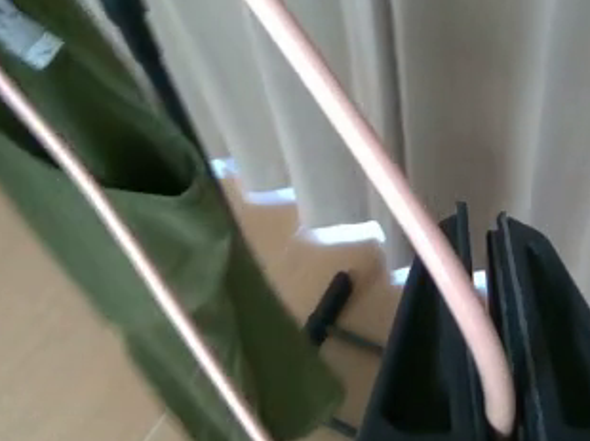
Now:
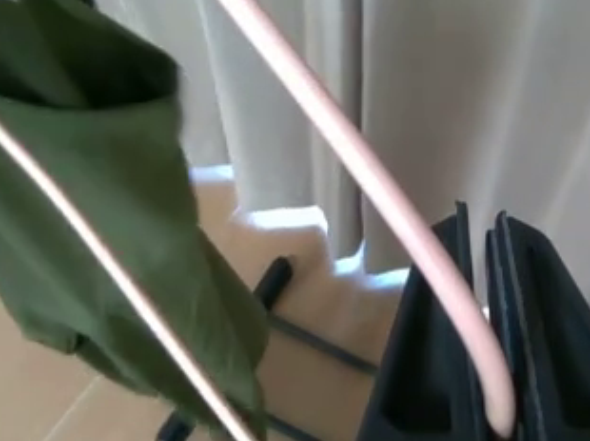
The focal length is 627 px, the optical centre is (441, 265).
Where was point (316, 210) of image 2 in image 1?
[373, 224]
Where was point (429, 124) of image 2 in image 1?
[466, 132]
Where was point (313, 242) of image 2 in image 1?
[371, 255]
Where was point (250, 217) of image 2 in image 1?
[312, 234]
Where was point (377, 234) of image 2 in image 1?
hidden
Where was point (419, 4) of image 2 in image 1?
[445, 21]
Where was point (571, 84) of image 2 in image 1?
out of view
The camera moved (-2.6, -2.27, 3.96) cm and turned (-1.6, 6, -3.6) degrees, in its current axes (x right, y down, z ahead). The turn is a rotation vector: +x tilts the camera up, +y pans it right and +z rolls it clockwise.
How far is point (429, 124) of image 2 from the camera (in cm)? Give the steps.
Match in image 1: (466, 132)
Lens distortion: small
Without the rotation = (466, 132) rotated by (1.6, -6, 3.6) degrees = (409, 113)
Shift in x = 409 - 429 = -20 px
Pixels from centre = 409 - 441 = -32 px
Depth = (focal length * move right - pixels from centre * move ahead) / shift = (627 * (-2.6) - (-32) * 3.96) / (-20) = (-1630.2 - (-126.72)) / (-20) = -1503.48 / (-20) = 75.2 cm
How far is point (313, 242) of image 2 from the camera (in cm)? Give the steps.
Match in image 1: (371, 255)
Lens distortion: small
Without the rotation = (371, 255) rotated by (1.6, -6, 3.6) degrees = (305, 231)
Shift in y = 231 - 242 = -11 px
Pixels from centre = 231 - 265 = -34 px
Depth = (focal length * move down - pixels from centre * move ahead) / shift = (627 * (-2.27) - (-34) * 3.96) / (-11) = (-1423.29 - (-134.64)) / (-11) = -1288.65 / (-11) = 117.2 cm
